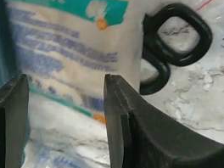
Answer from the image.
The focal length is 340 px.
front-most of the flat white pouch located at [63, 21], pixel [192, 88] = the flat white pouch located at [63, 21]
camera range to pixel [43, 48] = 7.1 inches
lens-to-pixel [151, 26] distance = 6.9 inches
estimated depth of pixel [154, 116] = 3.8 inches
